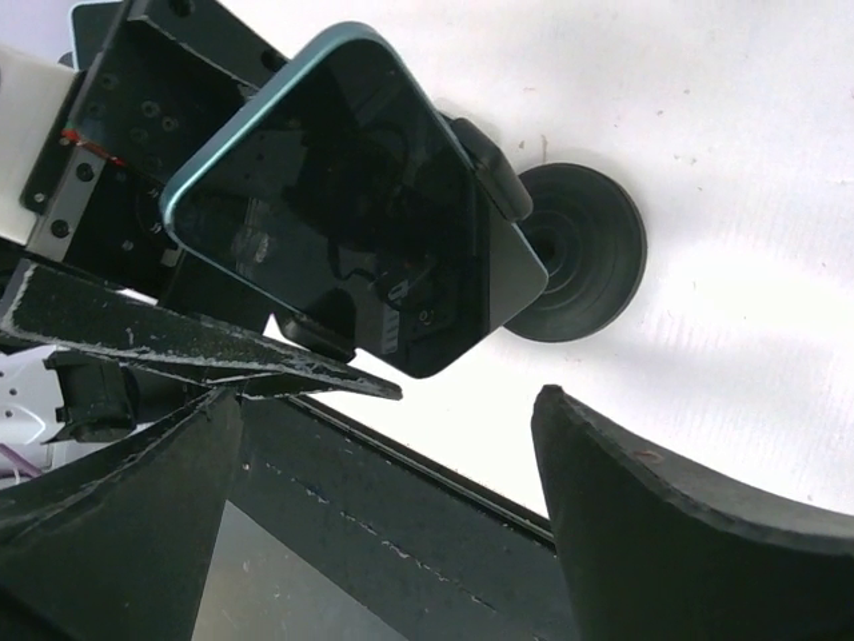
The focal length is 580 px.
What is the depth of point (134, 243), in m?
0.207
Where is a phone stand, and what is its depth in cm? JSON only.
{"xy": [583, 230], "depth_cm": 35.4}
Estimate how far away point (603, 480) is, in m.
0.103
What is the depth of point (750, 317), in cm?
31.1
